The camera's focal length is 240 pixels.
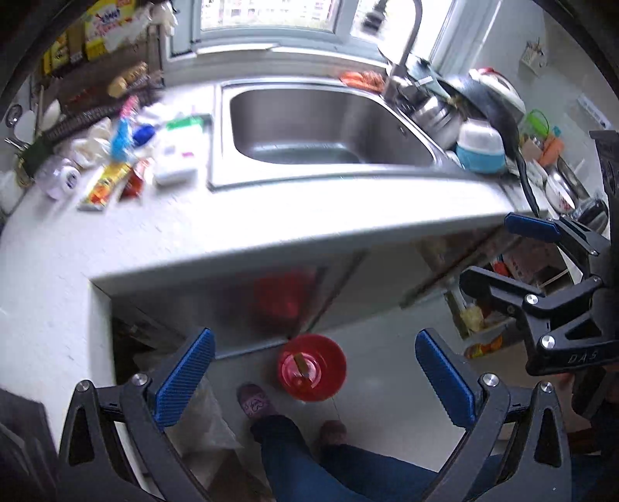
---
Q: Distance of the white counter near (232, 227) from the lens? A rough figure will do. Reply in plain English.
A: About 22 cm.
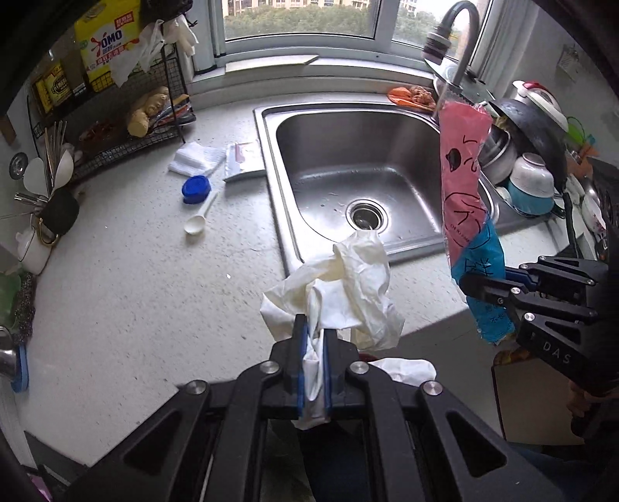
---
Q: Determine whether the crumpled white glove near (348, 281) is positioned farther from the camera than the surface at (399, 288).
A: nope
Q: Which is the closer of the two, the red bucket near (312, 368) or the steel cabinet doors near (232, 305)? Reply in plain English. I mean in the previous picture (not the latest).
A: The steel cabinet doors is closest.
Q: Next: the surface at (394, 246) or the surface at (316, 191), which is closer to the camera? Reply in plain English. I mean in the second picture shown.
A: The surface at (394, 246).
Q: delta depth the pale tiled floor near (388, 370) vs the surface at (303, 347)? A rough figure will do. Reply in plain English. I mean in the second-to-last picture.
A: Around 13 cm, I think.
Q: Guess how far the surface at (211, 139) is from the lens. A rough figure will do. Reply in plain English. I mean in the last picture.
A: I'd estimate 36 cm.
